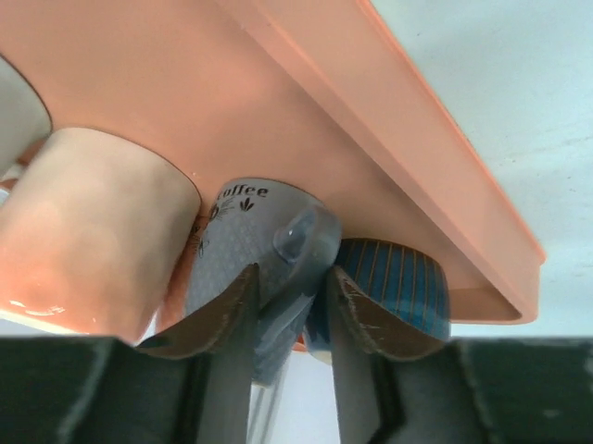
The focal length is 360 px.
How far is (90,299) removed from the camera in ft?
0.506

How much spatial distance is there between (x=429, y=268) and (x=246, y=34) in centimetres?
14.6

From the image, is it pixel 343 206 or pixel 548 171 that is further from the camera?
pixel 343 206

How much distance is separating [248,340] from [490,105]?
0.114 m

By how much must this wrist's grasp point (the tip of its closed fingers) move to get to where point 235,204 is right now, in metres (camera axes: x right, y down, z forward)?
(-0.028, -0.027, 0.018)

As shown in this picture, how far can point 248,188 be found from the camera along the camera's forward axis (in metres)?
0.174

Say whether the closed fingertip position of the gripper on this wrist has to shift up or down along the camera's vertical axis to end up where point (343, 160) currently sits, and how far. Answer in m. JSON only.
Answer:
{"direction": "up", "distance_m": 0.045}

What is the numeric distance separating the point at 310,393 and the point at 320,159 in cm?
46.3

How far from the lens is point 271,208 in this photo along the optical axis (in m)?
0.159

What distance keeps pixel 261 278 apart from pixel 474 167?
96 mm

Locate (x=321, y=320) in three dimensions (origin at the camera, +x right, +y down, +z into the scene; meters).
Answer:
(0.011, 0.047, 0.178)

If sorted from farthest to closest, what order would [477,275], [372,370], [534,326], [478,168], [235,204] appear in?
[534,326] > [477,275] > [235,204] > [478,168] > [372,370]

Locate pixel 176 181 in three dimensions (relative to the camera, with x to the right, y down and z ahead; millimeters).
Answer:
(-67, -23, 196)

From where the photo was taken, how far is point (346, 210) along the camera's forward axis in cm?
19.2

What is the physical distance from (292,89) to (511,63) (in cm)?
7.1

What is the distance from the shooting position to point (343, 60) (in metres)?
0.095

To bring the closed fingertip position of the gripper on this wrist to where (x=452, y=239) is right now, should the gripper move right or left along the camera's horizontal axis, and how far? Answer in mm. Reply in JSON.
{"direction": "right", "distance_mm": 61}

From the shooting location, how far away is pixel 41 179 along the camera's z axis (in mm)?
166

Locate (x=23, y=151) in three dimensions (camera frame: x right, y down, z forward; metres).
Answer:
(-0.131, -0.035, 0.170)

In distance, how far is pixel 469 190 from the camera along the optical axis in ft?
0.462

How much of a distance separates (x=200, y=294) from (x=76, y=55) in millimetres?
107

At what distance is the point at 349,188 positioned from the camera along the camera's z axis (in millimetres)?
172

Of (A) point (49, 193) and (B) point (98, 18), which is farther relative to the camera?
(A) point (49, 193)

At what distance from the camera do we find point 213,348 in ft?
0.213

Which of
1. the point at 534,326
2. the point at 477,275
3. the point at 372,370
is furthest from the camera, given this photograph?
the point at 534,326

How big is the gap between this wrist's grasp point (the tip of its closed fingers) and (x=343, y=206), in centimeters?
5.4

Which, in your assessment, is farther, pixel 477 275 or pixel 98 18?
pixel 477 275
